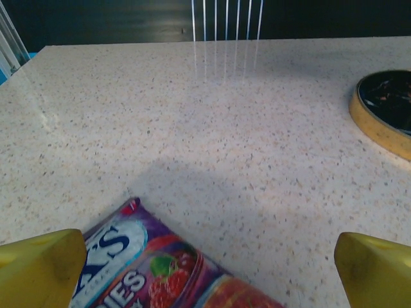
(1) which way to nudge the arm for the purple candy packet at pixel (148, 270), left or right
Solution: left
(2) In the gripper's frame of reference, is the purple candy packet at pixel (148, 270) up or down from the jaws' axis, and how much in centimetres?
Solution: down 4.0 cm
